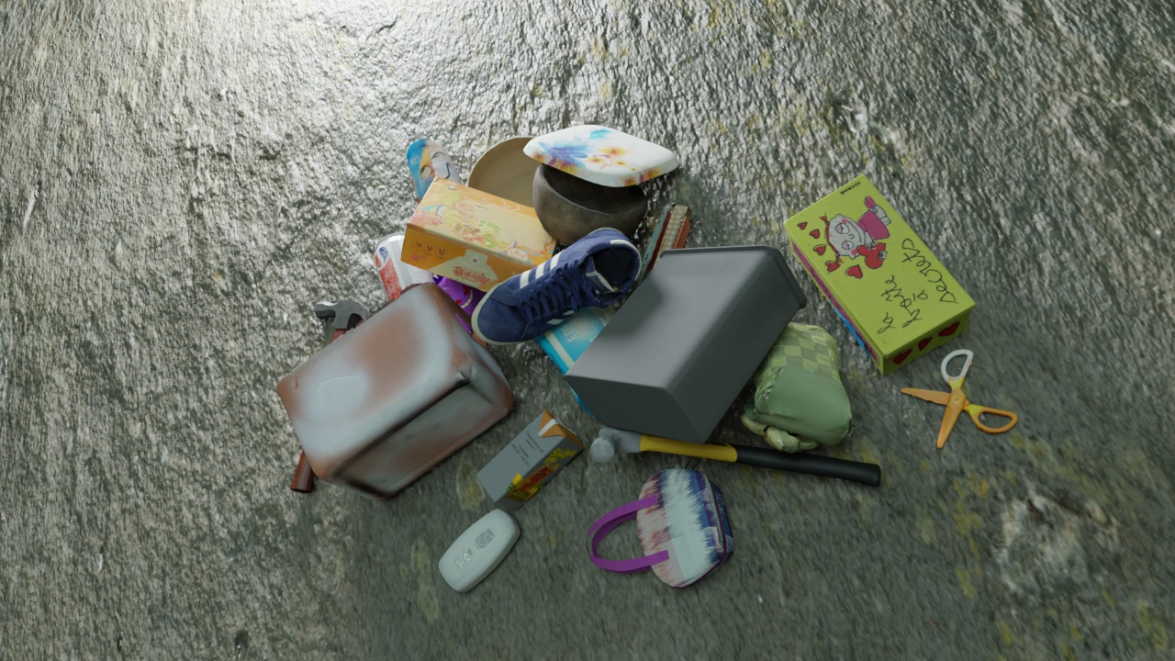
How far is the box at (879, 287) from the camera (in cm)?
102.4
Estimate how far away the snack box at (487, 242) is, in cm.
116.9
